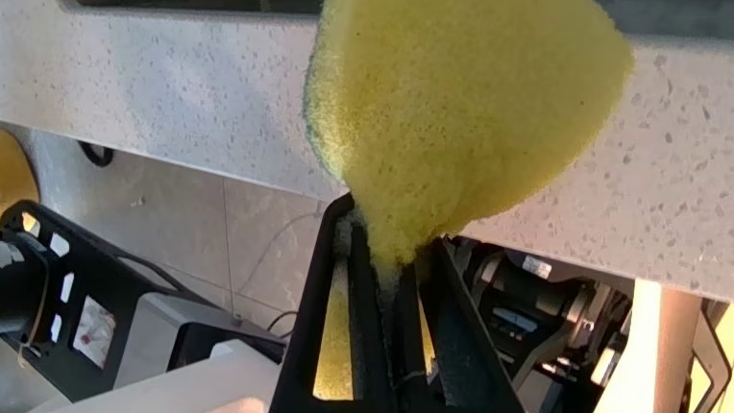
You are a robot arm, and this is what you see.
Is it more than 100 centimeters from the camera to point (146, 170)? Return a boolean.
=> true
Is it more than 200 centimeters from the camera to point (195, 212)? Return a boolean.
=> false
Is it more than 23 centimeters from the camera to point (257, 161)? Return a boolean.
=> true
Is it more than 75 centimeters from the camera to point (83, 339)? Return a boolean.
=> false
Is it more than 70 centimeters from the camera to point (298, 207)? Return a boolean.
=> true
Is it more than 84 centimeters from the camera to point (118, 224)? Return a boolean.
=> true
